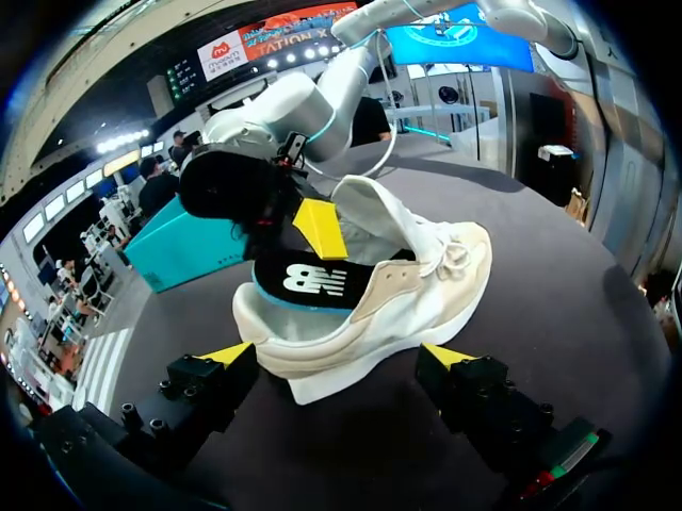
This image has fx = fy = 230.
1. Quick one: depth of the spot at pixel (x=271, y=358), in inches?
6.0 inches.
2. Camera distance of the spot at pixel (x=510, y=130), in inches?
44.7 inches.
3. How far off is the spot at pixel (x=408, y=262) from whoever took this picture, in inches?
6.2 inches.
